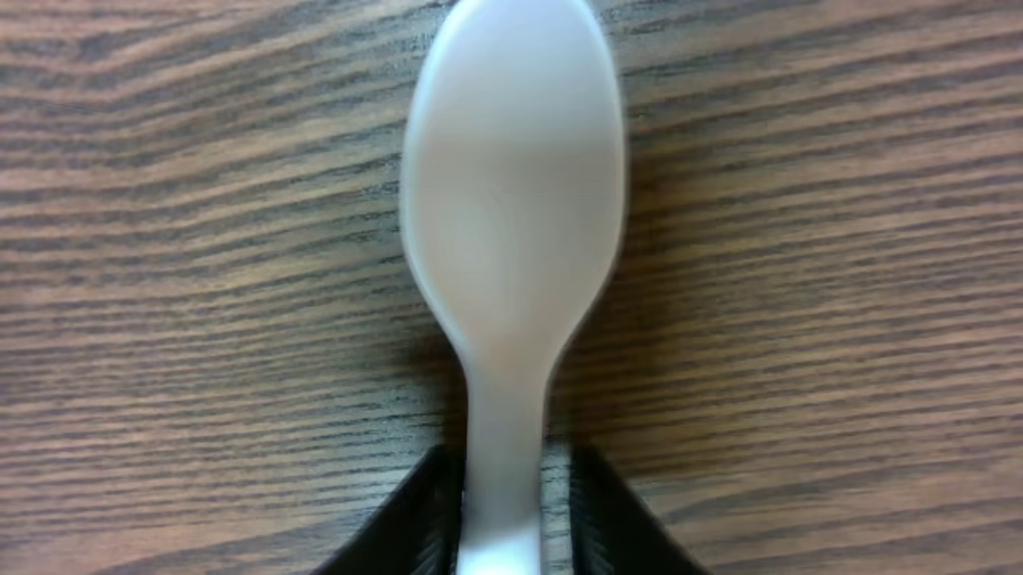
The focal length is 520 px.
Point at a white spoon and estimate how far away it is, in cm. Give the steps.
Position in the image: (512, 224)
Opposite edges: (419, 287), (601, 287)
Apparent size = 601 − 419 = 182 px
Actual size ≈ 3.0 cm
Depth = focal length × actual size / apparent size = 520 × 3.0 / 182 = 8.6 cm
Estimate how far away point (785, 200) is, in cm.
8.3
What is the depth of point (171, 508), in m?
0.104
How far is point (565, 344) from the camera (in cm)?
8.9
